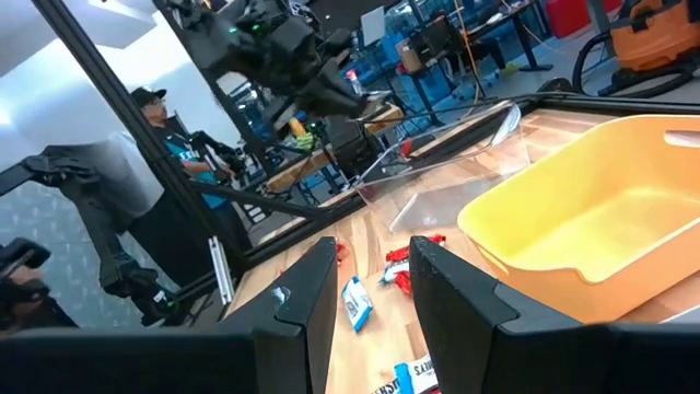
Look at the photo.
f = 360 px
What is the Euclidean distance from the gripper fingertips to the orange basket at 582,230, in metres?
Close to 0.330m.
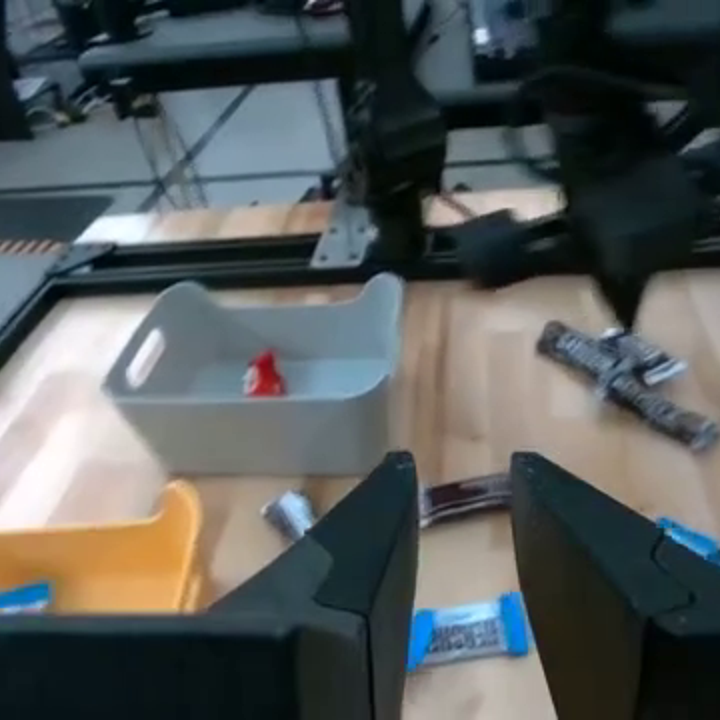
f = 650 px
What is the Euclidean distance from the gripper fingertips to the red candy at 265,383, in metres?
Close to 0.409m.
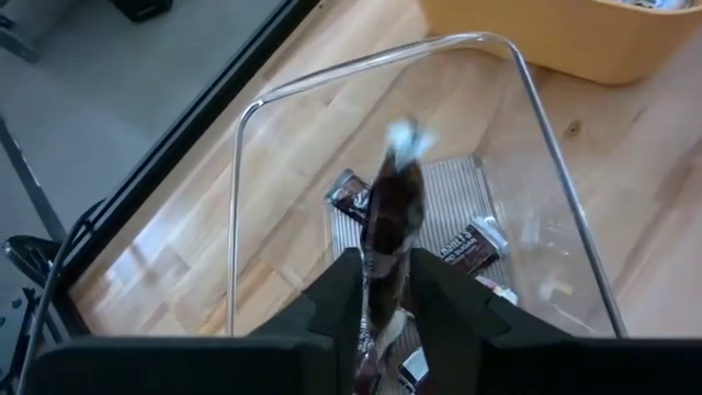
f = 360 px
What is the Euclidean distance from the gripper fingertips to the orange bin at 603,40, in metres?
Close to 0.207m.
